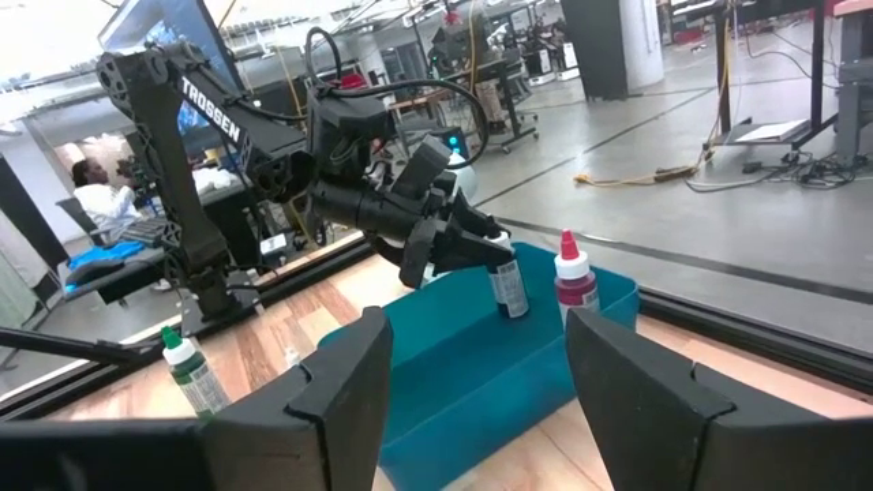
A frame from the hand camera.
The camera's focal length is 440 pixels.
the red cap L/R of the fingertips: Right
the red cap depth along approach from fingertips: 25.7 cm
